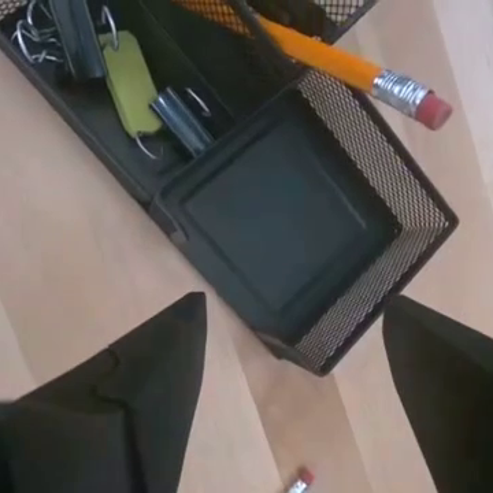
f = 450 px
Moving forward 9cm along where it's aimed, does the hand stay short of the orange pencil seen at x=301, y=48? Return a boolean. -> False
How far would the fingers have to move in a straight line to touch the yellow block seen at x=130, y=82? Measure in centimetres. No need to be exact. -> 15
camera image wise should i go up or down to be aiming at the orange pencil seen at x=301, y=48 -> up
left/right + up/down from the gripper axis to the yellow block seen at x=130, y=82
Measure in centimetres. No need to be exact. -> left by 7; up by 5
